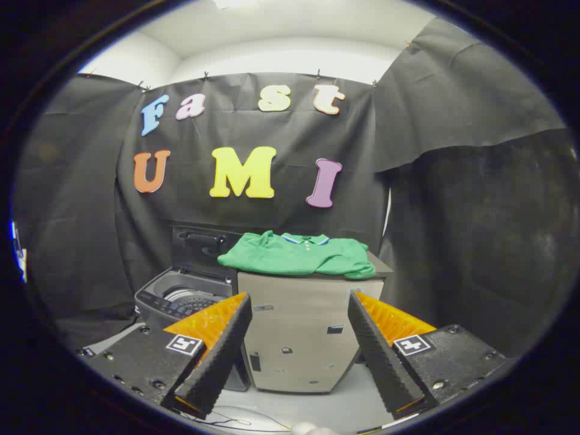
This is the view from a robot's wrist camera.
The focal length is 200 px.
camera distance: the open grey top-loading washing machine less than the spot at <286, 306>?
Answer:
No.
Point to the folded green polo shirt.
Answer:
<298, 254>
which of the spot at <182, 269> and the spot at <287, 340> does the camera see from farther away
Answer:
spot at <182, 269>
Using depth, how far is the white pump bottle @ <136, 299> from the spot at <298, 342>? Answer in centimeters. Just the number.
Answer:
No white pump bottle in this image.
